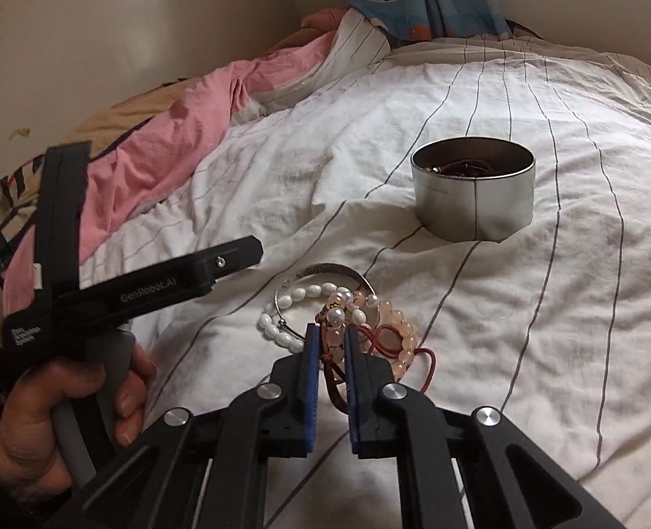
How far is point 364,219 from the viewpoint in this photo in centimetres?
21.5

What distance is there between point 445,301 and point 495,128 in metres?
0.271

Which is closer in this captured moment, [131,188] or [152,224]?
[152,224]

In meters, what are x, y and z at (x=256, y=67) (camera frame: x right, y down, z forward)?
(-0.151, -0.426, 0.536)

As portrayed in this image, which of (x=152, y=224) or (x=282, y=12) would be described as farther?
(x=282, y=12)

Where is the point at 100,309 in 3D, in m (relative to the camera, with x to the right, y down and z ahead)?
(-0.097, 0.019, 0.101)

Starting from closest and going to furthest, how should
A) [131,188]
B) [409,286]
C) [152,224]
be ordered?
[409,286], [152,224], [131,188]

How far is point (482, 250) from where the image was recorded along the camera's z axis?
0.545 ft

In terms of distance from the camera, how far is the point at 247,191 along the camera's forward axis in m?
0.310

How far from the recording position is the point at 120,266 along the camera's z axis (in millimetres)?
266

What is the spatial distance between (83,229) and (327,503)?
0.406 metres

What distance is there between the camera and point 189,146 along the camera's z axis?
40.0 cm

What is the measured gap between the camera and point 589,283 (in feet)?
0.427

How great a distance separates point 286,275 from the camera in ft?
0.656

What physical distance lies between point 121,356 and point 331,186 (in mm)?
202

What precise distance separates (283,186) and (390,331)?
0.684 feet

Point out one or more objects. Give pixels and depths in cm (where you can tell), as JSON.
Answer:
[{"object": "striped white sheet", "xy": [550, 324], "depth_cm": 12.8}, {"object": "steel tin", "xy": [475, 188], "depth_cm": 16.6}, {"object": "red-brown cord", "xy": [333, 385]}]

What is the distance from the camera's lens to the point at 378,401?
74 mm
